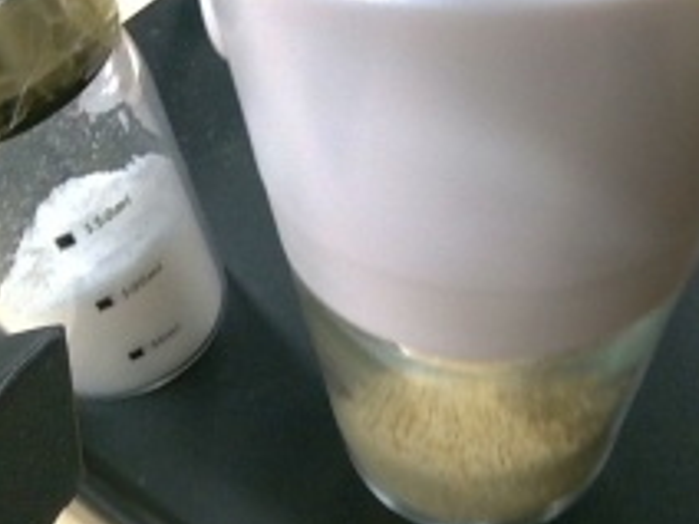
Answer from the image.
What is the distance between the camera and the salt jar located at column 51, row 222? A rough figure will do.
12 centimetres
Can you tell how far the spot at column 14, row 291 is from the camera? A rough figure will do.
13 centimetres
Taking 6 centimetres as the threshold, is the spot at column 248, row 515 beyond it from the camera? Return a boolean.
true
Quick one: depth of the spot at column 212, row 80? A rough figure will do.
24 centimetres
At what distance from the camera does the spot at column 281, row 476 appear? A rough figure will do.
15 centimetres
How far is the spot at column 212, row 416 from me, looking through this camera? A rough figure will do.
16 centimetres
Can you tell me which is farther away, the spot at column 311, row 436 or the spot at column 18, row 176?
the spot at column 311, row 436
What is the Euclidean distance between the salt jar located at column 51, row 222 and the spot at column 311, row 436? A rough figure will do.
7 centimetres
